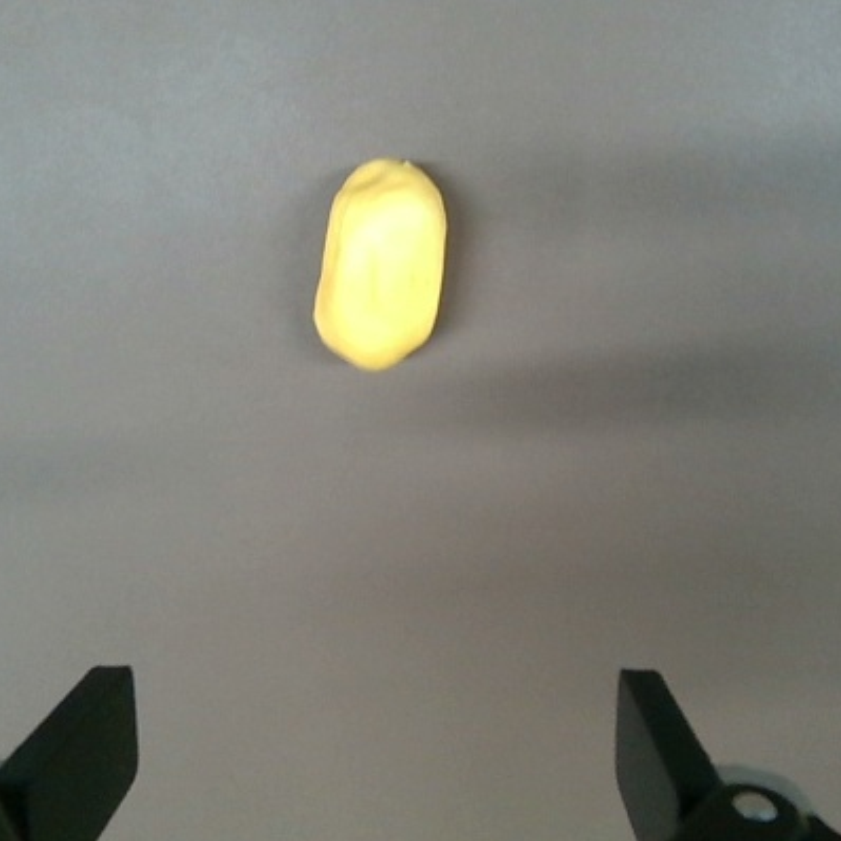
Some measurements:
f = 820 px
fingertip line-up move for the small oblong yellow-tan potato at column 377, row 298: 12mm left and 94mm up
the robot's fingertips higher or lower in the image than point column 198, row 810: higher
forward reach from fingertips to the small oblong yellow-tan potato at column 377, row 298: 199mm
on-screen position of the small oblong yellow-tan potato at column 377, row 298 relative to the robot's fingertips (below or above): above
